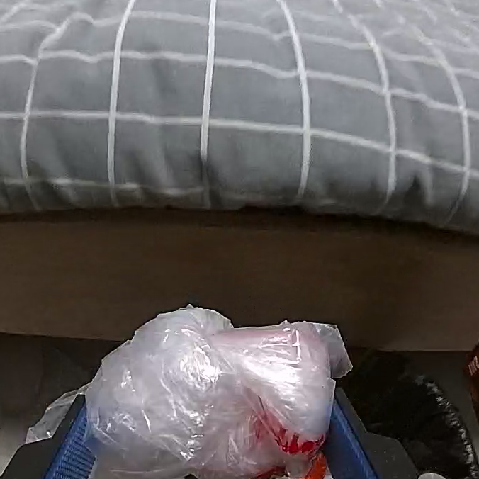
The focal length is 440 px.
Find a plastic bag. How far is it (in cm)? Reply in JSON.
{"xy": [209, 399], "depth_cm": 10.1}
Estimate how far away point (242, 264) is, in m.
0.297
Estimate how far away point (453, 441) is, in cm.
36.3
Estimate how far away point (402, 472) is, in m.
0.076
